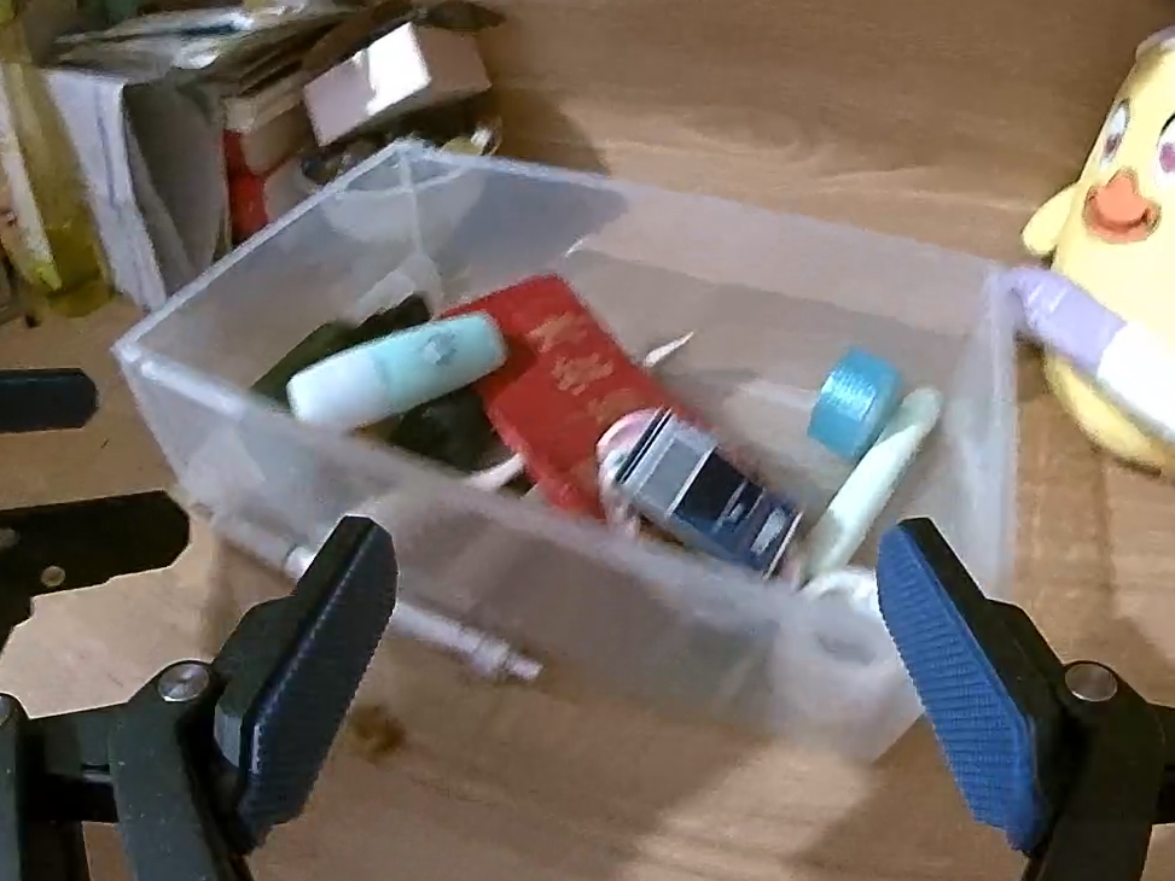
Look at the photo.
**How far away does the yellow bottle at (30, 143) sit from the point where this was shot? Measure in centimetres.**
28.9 cm or so.

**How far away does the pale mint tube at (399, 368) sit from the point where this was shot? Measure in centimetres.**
22.8 cm or so.

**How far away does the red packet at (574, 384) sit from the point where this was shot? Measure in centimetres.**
25.5 cm or so.

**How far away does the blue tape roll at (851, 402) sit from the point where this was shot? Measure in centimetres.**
24.8 cm or so.

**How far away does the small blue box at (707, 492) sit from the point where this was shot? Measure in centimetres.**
20.1 cm or so.

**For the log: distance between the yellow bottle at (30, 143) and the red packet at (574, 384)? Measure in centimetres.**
Looks like 32.2 cm.

